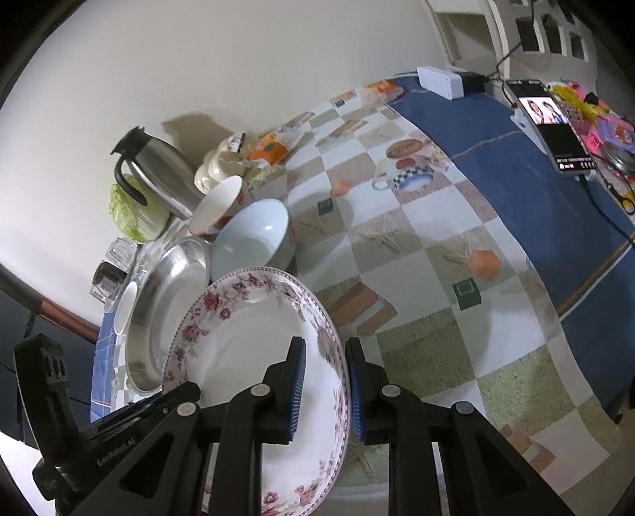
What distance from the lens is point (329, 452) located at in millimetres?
101

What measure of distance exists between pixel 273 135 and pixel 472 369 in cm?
47.3

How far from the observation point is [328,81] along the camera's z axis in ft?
1.434

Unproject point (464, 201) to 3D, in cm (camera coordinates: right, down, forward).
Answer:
(14.6, -8.1, 21.0)

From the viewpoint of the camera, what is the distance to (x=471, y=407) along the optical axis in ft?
0.203

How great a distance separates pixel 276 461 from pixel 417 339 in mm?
136

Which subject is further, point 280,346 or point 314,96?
point 314,96

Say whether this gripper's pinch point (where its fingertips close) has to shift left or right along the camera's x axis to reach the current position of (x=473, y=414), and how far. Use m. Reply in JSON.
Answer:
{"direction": "right", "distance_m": 0.048}

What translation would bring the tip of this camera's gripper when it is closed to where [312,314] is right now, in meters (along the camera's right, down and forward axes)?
(-0.006, -0.017, 0.004)

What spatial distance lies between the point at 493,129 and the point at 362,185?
22.0 cm

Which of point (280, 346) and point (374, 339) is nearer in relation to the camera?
point (280, 346)

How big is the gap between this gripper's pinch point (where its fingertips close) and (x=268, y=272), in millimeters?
58

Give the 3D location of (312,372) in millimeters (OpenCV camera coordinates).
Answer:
(-6, 53, 132)

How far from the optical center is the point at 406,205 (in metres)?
0.241

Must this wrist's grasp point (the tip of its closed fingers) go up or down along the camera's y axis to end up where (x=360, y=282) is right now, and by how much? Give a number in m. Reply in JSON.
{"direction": "up", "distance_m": 0.034}

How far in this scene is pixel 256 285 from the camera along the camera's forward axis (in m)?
0.165

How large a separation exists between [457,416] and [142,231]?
0.733 m

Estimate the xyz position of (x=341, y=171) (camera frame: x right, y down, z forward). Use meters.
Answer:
(0.027, -0.151, 0.317)

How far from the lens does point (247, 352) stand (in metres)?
0.167

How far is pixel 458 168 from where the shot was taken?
0.750 feet

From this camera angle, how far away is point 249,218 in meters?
0.287

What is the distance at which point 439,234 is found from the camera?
0.684ft

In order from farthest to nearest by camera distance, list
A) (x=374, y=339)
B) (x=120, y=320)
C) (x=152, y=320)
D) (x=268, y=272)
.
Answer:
1. (x=120, y=320)
2. (x=152, y=320)
3. (x=374, y=339)
4. (x=268, y=272)

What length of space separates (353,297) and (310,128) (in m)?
0.404

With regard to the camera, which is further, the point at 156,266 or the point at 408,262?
the point at 156,266

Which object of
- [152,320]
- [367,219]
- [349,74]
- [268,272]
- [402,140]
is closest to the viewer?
[268,272]
